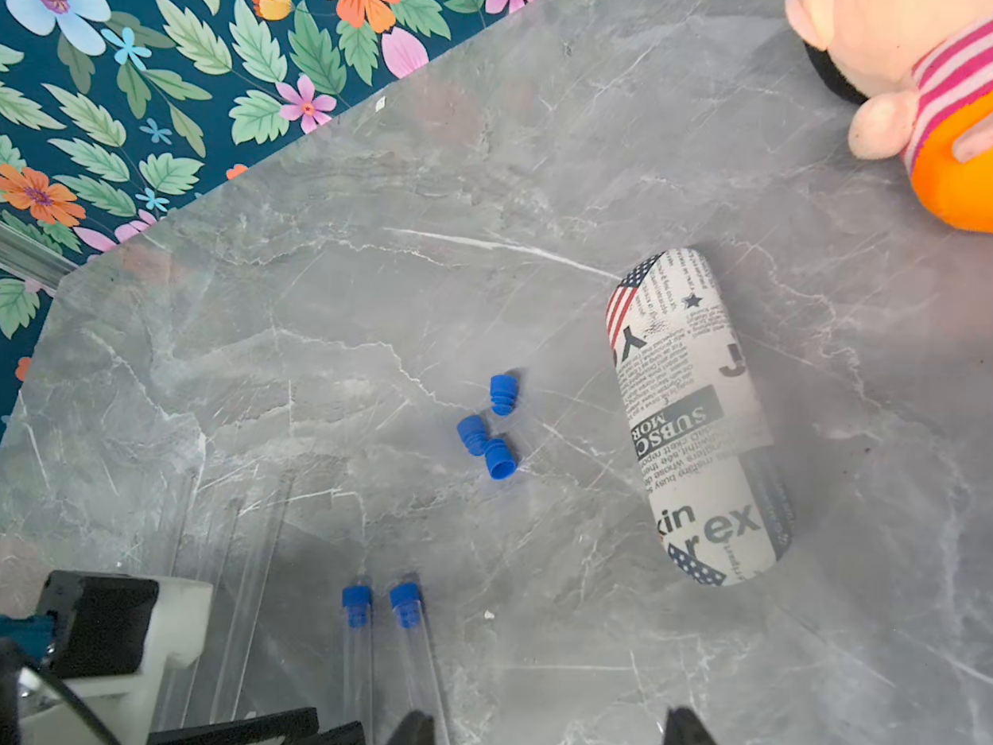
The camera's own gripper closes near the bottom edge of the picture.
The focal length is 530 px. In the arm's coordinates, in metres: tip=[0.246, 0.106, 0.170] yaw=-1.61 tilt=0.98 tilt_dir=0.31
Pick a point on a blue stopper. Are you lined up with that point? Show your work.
Blue stopper: at (473, 428)
Spot straight below the gripper: (705, 717)
Error right in the picture ≈ -0.112 m
Error up in the picture ≈ 0.141 m
Picture right, in the arm's axes = (cos(yaw), sin(yaw)) = (cos(-1.61), sin(-1.61)) = (-0.039, -0.999)
Picture up, in the arm's axes = (-sin(yaw), cos(yaw)) = (0.999, -0.039)
Move = error right × picture right + error up × picture up = -0.112 × (-0.039, -0.999) + 0.141 × (0.999, -0.039) = (0.145, 0.106) m
Target = tip + move = (0.246, 0.106) + (0.145, 0.106) = (0.391, 0.212) m
Distance to move = √(0.145² + 0.106²) = 0.180 m
Lined up (within 0.02 m)? 0.180 ≥ 0.02, so no
